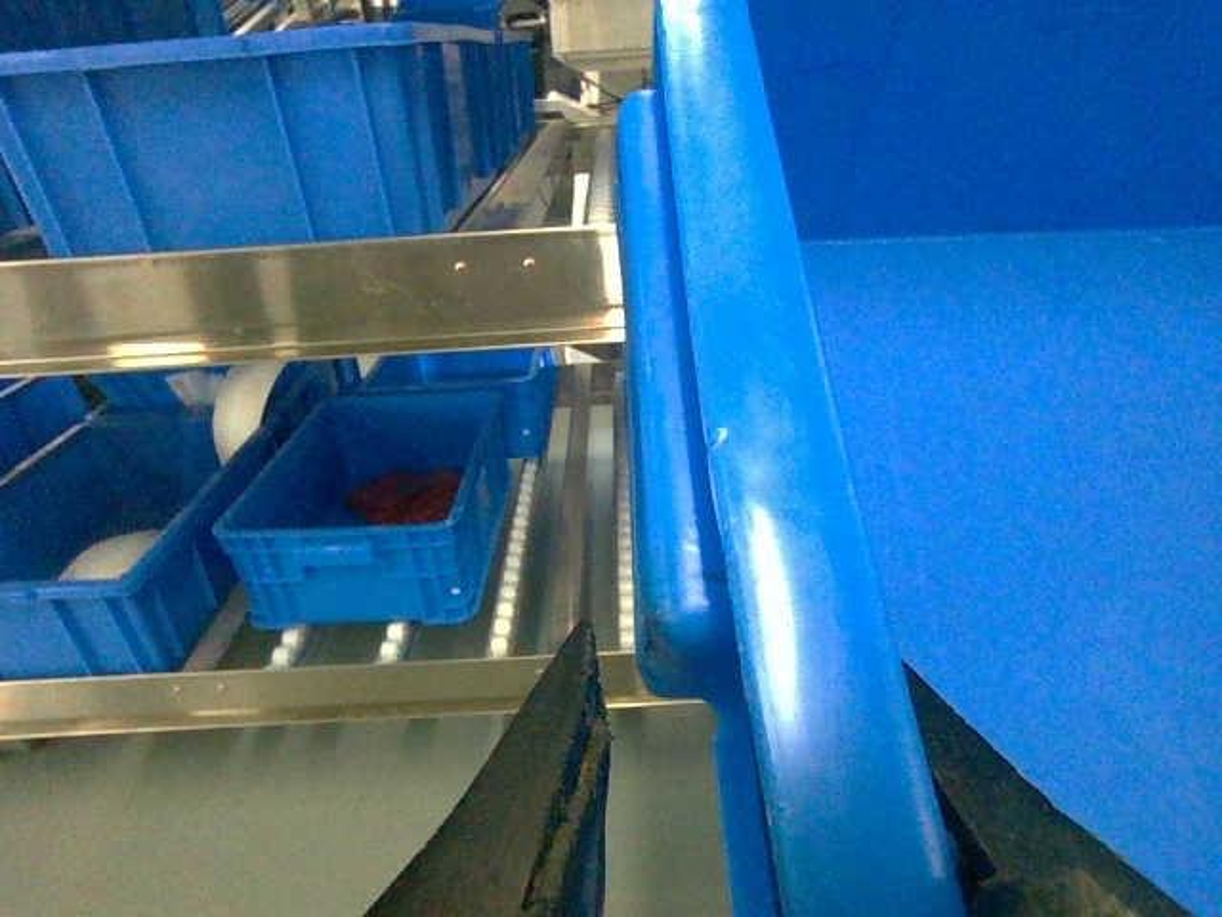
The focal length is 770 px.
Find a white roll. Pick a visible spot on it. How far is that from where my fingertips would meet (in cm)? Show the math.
Where the fingertips would meet: pixel (694, 649), depth ≈ 10.0 cm
White roll: pixel (249, 383), depth ≈ 126.0 cm
Forward = object depth − fingertip depth = 126.0 − 10.0 = 116.0 cm
Right of the fingertips ≈ -62.9 cm
Down from the fingertips ≈ -17.4 cm
Total distance = √(forward² + right² + down²) = √(116.0² + (-62.9)² + (-17.4)²) = 133.1 cm
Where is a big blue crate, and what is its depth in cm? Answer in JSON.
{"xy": [312, 562], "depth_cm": 98.8}
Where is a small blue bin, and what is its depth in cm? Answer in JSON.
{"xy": [41, 409], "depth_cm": 128.9}
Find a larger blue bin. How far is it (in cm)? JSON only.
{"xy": [948, 234], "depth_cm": 31.6}
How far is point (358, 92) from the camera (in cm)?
54.7
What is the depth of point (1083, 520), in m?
0.260
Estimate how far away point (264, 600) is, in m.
1.037
